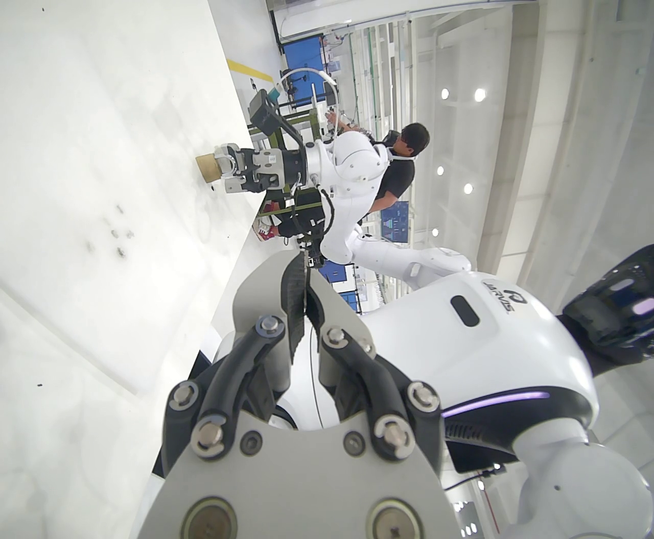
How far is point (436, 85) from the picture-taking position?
437.9 centimetres

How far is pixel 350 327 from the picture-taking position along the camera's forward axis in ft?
0.31

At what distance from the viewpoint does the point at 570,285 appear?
275.4 centimetres

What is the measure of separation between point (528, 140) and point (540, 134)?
5.00 inches

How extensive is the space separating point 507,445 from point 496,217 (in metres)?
4.60

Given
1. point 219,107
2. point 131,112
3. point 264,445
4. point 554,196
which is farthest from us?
point 554,196

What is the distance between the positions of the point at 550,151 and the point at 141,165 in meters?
4.09

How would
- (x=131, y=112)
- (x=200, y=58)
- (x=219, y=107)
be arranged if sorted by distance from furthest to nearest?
(x=219, y=107) → (x=200, y=58) → (x=131, y=112)

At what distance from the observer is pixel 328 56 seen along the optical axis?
14.602 feet

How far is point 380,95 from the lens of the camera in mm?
4883

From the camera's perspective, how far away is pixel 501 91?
3.10 m

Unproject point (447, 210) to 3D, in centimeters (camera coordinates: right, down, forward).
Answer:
(286.5, -127.8, 498.8)

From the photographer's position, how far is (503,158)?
3408mm

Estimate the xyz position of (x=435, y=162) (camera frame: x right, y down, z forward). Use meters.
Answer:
(2.588, -2.274, 4.942)

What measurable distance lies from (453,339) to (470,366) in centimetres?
4.4

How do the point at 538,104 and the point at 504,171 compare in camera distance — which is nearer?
the point at 538,104

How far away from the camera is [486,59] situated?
3193 millimetres

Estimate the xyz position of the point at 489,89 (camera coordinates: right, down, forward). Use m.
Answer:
(2.595, -2.631, 3.286)

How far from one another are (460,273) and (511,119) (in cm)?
413.1

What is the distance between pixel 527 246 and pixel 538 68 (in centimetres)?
233.9

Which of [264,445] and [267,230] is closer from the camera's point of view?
[264,445]

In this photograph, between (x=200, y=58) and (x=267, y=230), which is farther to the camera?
(x=267, y=230)

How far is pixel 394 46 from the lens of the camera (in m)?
4.22
